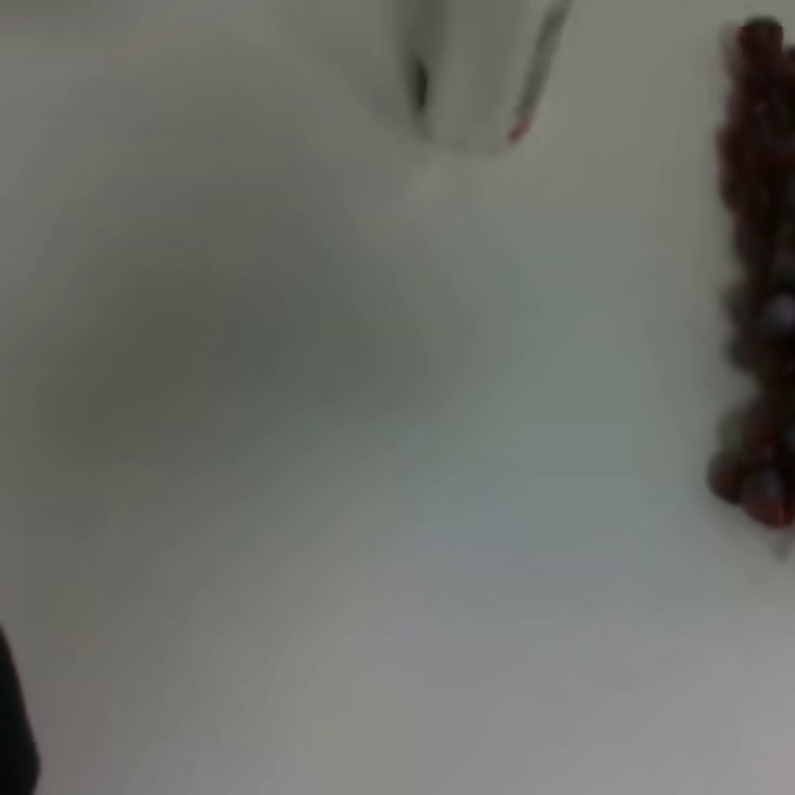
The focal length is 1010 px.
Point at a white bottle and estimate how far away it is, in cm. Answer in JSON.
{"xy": [484, 53], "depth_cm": 39.6}
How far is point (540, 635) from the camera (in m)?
0.41
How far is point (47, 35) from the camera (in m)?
0.44
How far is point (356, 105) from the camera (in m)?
0.46
